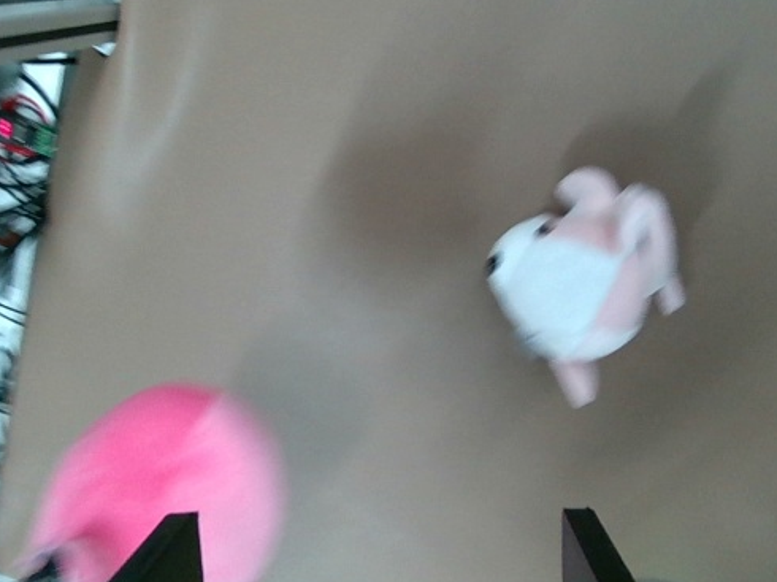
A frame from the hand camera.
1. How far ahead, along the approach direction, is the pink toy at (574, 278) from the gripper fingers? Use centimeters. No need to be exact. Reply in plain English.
In the pointing direction, the distance still to close between the jaws and the pink toy at (574, 278) is 25 centimeters.
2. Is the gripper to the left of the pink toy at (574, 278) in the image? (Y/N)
Y.
